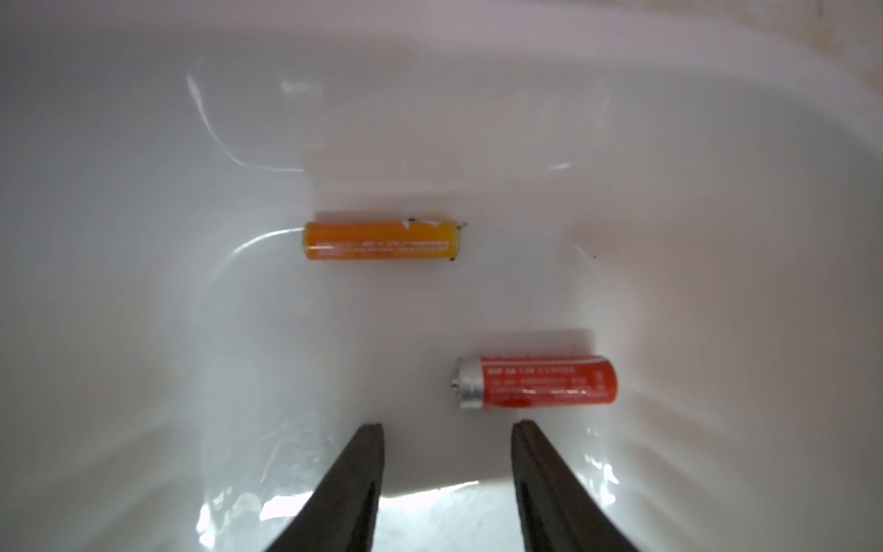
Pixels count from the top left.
the red battery @ [535, 382] max extent = 5.1 cm
the orange battery @ [379, 242] length estimate = 4.4 cm
